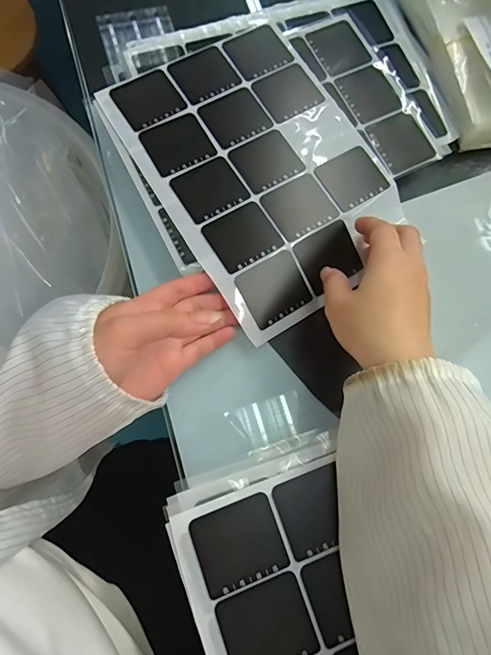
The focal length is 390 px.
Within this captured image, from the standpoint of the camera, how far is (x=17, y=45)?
0.76 m

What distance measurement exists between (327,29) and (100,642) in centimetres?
56.0

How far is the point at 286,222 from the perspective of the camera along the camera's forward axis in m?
0.33

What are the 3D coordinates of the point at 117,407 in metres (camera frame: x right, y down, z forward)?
(-0.081, 0.051, 0.247)

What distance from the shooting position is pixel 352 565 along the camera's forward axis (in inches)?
9.80

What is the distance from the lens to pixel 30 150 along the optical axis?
60.9cm

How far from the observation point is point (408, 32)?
402 millimetres

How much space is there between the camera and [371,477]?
23.2cm

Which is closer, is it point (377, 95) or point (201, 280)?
point (201, 280)

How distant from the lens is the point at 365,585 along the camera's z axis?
9.27 inches

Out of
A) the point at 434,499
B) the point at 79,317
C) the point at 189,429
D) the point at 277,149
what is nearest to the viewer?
the point at 434,499

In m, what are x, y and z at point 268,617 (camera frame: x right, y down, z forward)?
(0.015, 0.185, 0.251)

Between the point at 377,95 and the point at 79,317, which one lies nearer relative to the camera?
the point at 79,317

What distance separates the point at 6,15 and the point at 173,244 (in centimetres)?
75.7

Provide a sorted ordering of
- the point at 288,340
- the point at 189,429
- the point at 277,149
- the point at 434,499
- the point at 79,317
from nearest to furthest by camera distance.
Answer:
the point at 434,499 → the point at 79,317 → the point at 189,429 → the point at 277,149 → the point at 288,340

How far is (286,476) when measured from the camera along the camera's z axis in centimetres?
27.1

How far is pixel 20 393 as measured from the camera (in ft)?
0.79

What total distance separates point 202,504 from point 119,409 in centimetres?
8.5

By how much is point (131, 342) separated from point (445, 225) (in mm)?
315

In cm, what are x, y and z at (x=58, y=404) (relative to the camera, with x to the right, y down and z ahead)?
(-11.1, 4.6, 23.2)

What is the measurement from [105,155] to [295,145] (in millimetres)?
175

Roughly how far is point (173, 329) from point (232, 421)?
0.12 meters

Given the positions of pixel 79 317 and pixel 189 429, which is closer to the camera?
pixel 79 317
